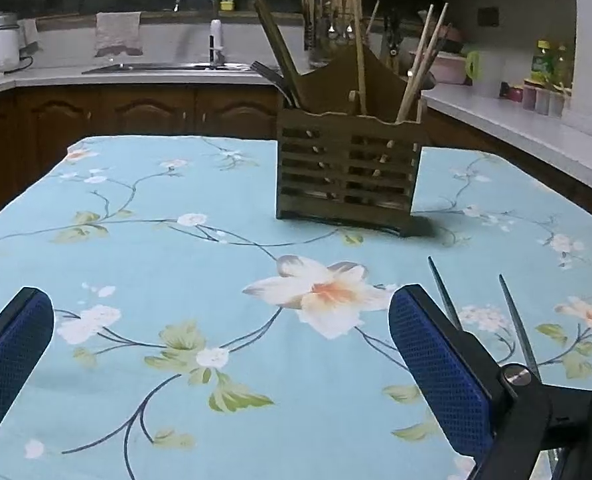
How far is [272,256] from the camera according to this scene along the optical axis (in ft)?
1.172

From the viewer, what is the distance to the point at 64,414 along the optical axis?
179 millimetres

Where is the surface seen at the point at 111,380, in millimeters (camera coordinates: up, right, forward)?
(-84, -100, 209)

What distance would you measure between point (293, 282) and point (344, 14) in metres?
1.594

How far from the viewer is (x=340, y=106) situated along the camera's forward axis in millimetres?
428

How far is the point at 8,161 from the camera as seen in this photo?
121.8 centimetres

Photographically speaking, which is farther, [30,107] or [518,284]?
[30,107]

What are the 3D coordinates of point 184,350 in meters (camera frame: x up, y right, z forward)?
(-0.070, -0.066, 0.242)

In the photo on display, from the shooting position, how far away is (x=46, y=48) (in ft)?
5.179

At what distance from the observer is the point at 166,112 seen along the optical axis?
1.314 metres

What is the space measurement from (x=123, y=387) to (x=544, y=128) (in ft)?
3.132

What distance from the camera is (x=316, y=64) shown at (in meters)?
1.667

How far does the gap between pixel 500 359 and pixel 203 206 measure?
0.331 meters

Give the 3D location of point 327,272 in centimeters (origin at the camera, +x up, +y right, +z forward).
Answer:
(-2.8, 2.7, 34.2)

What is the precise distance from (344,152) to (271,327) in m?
0.195

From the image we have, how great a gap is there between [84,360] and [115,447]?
2.68 inches

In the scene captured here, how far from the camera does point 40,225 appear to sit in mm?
353

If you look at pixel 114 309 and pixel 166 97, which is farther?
pixel 166 97

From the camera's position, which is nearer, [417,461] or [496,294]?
[417,461]

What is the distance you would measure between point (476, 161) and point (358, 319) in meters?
0.525

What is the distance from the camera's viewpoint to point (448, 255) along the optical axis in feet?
1.252

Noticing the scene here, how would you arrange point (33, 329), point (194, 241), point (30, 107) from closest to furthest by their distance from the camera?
1. point (33, 329)
2. point (194, 241)
3. point (30, 107)

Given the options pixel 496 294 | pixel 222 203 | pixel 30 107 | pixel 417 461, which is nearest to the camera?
pixel 417 461
